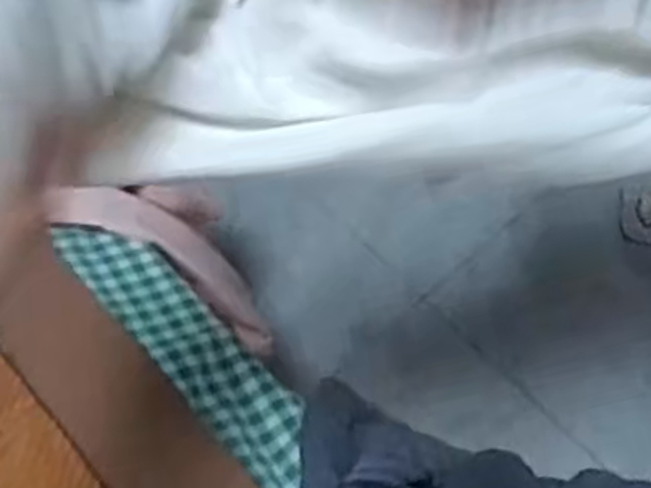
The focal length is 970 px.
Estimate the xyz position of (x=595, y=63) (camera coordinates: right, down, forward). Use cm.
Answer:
(10.4, -6.9, 35.8)

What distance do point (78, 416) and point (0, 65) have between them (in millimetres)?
497

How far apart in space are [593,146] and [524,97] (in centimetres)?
3.6

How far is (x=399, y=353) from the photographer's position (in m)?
1.317

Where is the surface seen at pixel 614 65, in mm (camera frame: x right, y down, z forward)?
(112, -69, 357)

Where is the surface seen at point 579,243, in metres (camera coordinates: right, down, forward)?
(0.363, -0.003, 1.345)

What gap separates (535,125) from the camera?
373 mm

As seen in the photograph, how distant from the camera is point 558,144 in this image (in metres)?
0.377

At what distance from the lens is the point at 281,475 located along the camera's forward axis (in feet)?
2.444

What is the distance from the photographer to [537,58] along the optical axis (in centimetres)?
36.0

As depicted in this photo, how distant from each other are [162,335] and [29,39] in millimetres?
534

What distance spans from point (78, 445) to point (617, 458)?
27.75 inches

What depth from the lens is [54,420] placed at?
75.0 centimetres

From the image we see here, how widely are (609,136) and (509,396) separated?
36.87 inches

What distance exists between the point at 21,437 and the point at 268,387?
0.598 ft

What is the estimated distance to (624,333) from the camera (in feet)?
4.198

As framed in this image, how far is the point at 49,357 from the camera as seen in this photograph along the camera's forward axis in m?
0.771

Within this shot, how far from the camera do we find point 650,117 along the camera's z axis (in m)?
0.365
